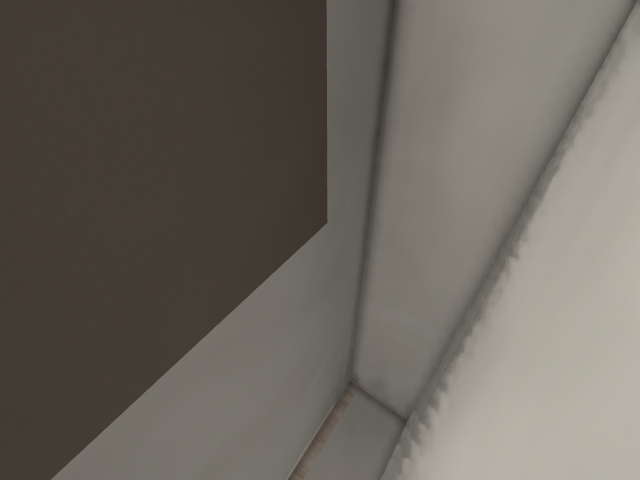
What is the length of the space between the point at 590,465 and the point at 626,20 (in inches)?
20.63

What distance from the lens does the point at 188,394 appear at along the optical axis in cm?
44.7

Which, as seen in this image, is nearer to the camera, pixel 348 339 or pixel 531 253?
pixel 531 253

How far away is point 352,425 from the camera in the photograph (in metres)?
1.35

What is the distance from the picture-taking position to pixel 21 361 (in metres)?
0.24

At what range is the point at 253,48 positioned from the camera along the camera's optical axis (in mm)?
307

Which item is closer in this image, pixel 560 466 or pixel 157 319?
pixel 560 466

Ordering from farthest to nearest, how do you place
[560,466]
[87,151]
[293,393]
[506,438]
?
[293,393] → [87,151] → [506,438] → [560,466]

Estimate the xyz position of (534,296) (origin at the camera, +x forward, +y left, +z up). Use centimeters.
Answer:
(17.2, -12.2, -3.2)

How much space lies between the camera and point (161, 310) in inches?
13.50

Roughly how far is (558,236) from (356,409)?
1.44m

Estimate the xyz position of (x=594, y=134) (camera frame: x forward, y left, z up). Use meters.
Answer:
(0.223, -0.201, 0.077)

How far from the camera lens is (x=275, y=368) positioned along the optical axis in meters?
0.67

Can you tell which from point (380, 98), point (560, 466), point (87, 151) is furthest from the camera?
point (380, 98)

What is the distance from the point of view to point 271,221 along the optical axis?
1.467 ft

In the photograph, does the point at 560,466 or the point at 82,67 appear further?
the point at 82,67

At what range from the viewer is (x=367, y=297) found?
1.00 meters

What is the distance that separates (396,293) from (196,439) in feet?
1.99

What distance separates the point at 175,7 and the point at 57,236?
198mm

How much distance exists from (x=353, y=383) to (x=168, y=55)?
1.53 meters

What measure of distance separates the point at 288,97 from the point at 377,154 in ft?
1.09

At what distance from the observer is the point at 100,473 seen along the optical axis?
0.36m

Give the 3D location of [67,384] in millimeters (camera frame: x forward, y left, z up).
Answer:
(285, 237, -136)
